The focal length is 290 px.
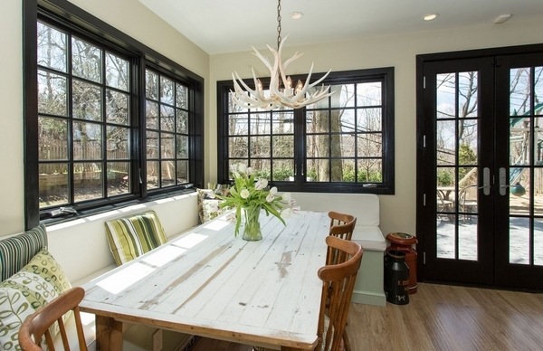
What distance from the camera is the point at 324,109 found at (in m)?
3.61

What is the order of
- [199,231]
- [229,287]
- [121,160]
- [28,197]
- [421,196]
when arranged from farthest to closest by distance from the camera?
[421,196]
[121,160]
[199,231]
[28,197]
[229,287]

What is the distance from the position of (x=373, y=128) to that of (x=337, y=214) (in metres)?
1.55

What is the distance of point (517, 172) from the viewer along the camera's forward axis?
304 centimetres

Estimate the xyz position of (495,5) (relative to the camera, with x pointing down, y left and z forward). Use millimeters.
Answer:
(-1554, -2052, 2670)

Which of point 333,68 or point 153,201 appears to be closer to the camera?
point 153,201

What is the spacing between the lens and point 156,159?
303 cm

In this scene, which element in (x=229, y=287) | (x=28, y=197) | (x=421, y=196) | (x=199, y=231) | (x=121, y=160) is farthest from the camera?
(x=421, y=196)

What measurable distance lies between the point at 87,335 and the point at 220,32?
2997 millimetres

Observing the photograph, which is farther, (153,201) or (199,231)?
(153,201)

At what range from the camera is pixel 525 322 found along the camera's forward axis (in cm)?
243

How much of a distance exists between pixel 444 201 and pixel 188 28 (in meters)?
3.39

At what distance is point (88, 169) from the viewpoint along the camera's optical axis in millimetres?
2270

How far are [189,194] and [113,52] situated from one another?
1.60 metres

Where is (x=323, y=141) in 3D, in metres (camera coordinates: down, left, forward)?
(-0.42, -0.65, 3.62)

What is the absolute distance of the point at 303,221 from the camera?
2561 mm

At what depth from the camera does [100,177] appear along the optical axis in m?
2.39

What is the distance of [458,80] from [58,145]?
380cm

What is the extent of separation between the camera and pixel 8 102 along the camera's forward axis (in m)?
1.63

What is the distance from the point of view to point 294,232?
87.2 inches

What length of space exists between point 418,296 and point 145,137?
3.11 meters

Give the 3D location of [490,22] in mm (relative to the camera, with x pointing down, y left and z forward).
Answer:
(-1583, -2256, 3008)

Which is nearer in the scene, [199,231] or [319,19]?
[199,231]
